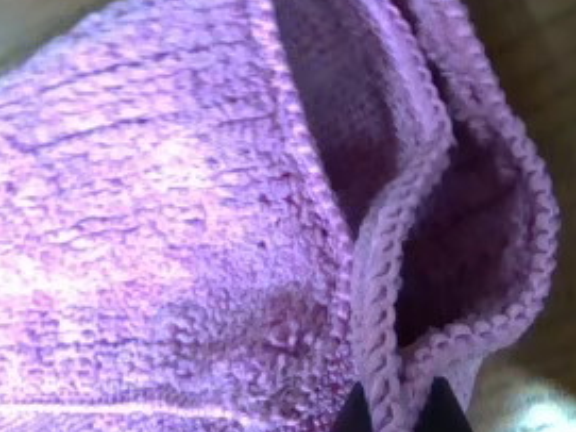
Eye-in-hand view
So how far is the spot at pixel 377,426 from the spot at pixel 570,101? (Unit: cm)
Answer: Roughly 5.6cm in a straight line.
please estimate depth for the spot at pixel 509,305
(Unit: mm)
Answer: Roughly 95mm from the viewpoint.
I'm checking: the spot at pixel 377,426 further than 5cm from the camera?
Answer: Yes
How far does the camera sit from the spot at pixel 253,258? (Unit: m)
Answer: I'd estimate 0.117m.
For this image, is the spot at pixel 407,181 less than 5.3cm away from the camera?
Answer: No
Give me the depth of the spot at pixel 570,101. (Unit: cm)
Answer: The spot at pixel 570,101 sits about 9.8cm away.
